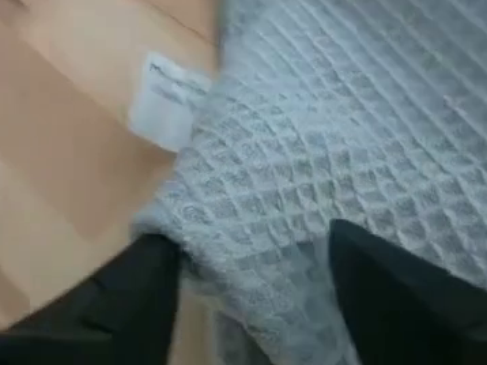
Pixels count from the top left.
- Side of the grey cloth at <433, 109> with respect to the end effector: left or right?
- Right
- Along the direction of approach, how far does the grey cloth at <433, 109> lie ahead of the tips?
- 51 mm
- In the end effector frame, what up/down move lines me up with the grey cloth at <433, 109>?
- Up 20 mm
